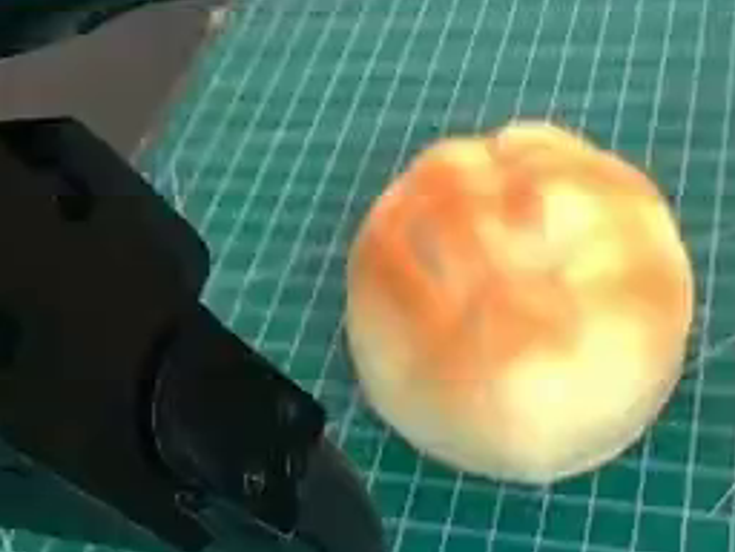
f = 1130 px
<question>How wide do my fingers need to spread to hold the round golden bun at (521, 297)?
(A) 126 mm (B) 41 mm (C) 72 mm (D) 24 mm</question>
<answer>C</answer>
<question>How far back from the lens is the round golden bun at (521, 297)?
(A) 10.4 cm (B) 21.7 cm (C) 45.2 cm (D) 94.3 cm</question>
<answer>B</answer>
